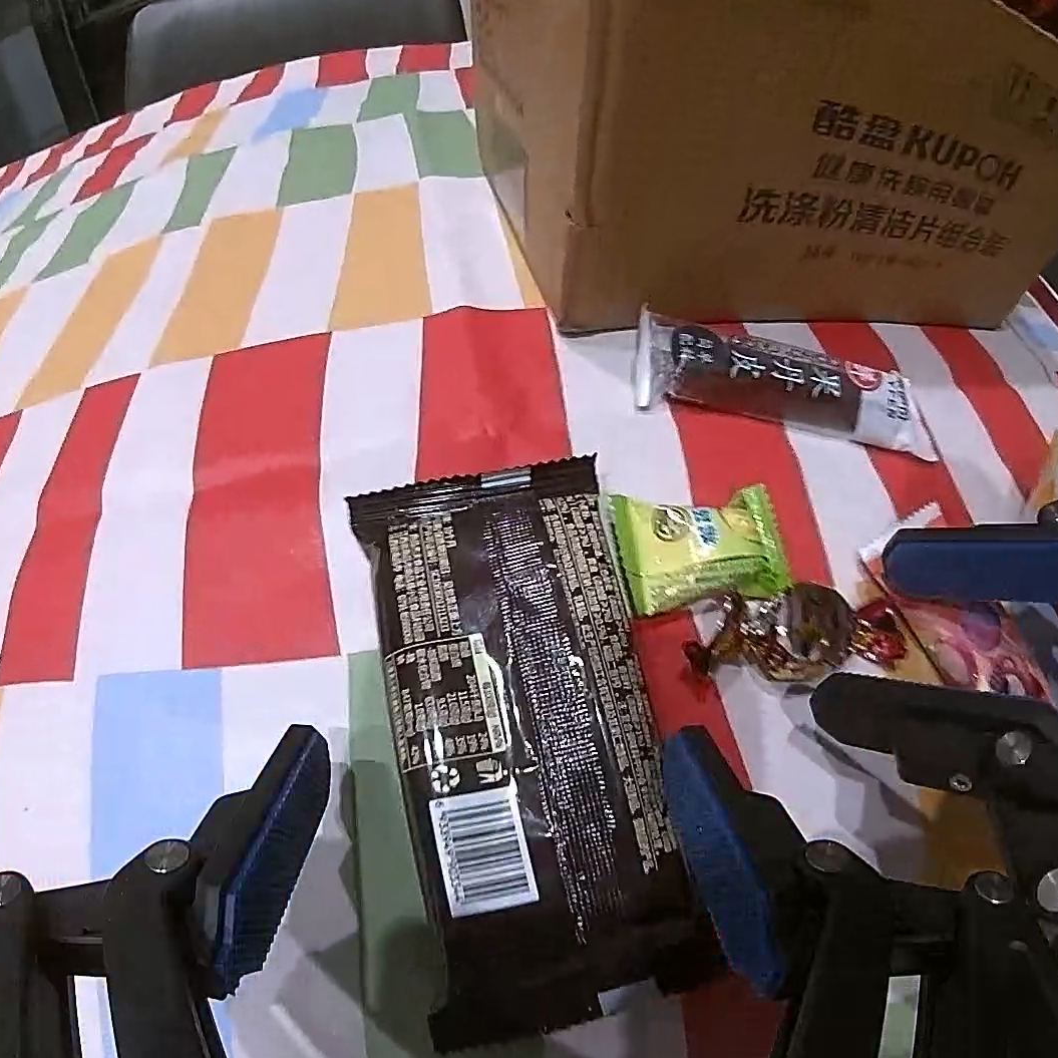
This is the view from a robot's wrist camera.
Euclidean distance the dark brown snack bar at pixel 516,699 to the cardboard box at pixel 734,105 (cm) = 15.5
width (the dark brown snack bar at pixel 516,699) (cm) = 5.0
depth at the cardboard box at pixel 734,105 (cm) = 11.4
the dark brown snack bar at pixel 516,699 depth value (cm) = 12.0
